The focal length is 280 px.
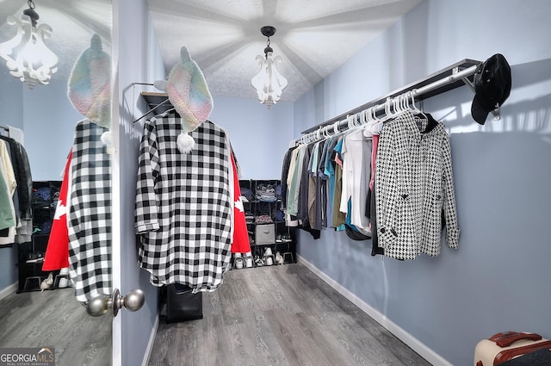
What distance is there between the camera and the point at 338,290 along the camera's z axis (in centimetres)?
309

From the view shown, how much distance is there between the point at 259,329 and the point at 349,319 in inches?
31.4

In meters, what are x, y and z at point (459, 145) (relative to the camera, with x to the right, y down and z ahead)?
(1.14, -0.23, 1.72)

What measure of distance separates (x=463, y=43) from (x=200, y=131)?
167cm

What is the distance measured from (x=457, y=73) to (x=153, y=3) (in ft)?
6.67

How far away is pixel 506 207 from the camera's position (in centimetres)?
145

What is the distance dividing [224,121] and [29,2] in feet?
12.9

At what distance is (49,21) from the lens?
1.42 ft

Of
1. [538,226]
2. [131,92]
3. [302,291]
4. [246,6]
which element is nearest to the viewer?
[538,226]

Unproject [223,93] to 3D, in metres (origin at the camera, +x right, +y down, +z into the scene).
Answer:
(-0.76, -1.30, 4.04)

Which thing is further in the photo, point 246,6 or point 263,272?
point 263,272

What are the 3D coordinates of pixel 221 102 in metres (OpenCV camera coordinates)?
(-0.81, -1.21, 4.20)

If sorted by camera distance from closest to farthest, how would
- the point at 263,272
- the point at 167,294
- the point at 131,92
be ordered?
the point at 131,92 → the point at 167,294 → the point at 263,272

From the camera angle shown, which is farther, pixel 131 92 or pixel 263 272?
pixel 263 272

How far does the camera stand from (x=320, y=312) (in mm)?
2605

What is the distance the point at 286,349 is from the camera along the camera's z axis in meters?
2.04

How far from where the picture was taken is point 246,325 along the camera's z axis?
2377mm

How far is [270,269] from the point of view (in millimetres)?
3910

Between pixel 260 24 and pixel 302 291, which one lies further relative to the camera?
pixel 302 291

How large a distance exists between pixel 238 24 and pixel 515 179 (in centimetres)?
217

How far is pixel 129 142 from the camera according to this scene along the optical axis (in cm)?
154

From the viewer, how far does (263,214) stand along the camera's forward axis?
4293 mm

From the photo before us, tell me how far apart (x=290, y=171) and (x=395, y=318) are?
166 cm
